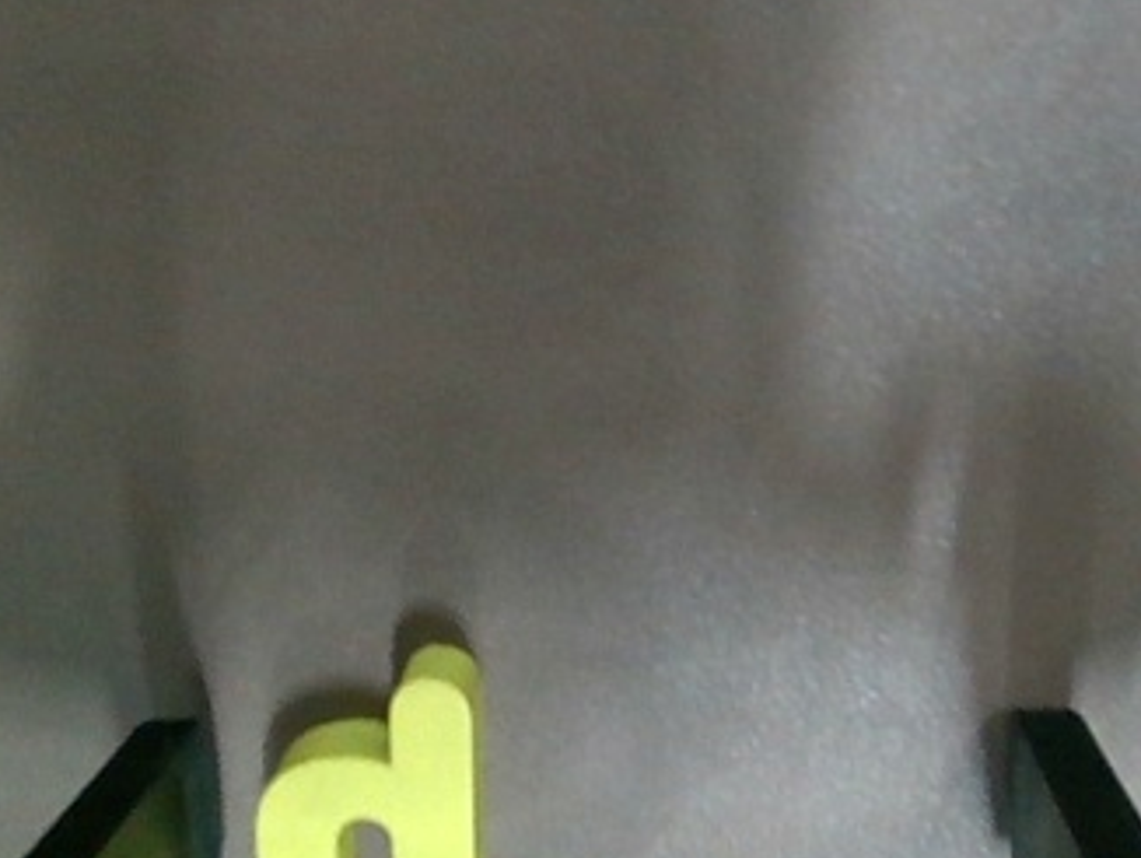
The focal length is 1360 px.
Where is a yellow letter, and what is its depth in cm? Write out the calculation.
Pixel: (404, 775)
Endpoints: (260, 803), (477, 803)
Apparent size = 477 - 260 = 217 px
Physical size: about 2.2 cm
Depth = focal length * physical size / apparent size = 1360 * 2.2 / 217 = 13.8 cm
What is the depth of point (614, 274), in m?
0.135
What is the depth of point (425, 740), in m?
0.138
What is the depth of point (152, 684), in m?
0.144
